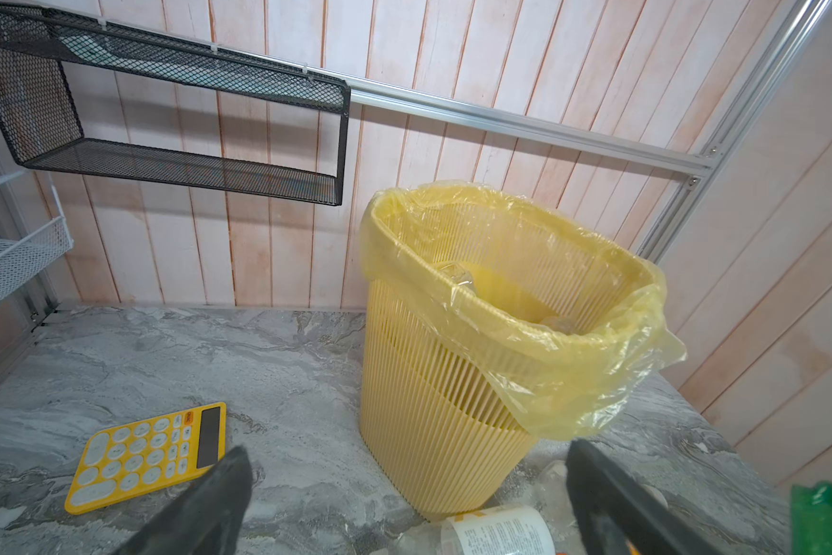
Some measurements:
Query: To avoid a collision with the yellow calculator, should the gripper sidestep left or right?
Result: right
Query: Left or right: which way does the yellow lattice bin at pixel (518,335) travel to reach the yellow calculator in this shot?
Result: left
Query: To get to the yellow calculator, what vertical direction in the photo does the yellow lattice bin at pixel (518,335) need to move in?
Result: down
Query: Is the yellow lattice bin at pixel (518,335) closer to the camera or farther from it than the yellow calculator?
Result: closer
